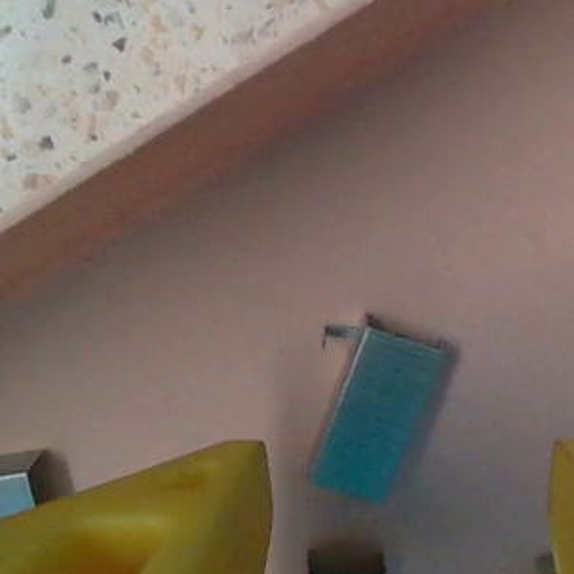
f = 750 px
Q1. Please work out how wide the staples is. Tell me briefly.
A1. About 13 mm.

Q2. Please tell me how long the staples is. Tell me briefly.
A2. close to 26 mm

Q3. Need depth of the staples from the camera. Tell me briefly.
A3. 113 mm or so.

